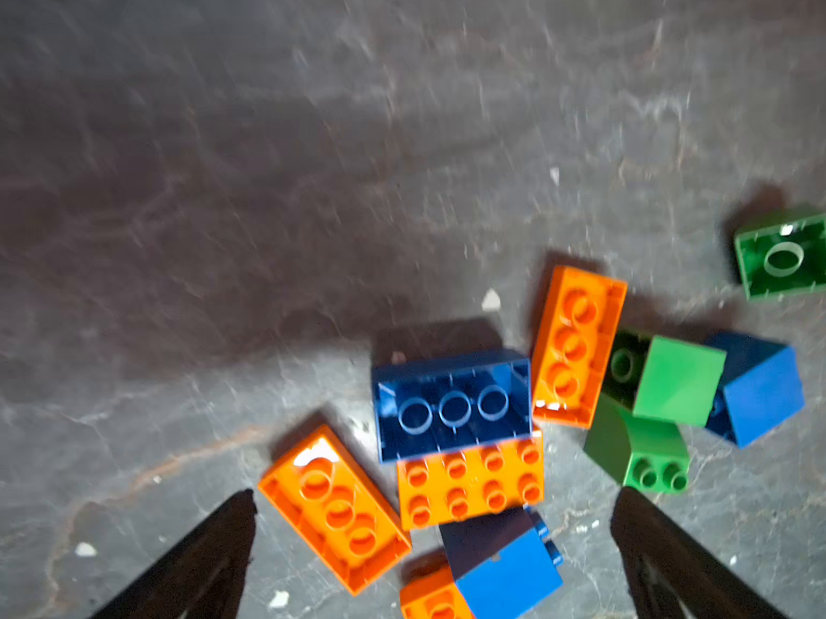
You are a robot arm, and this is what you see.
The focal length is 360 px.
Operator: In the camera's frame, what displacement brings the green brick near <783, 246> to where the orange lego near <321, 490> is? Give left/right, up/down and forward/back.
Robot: Left by 20.9cm, down by 9.7cm and back by 1.7cm.
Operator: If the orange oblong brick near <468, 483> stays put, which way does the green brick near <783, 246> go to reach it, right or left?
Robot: Left.
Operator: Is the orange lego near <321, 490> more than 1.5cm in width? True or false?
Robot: True.
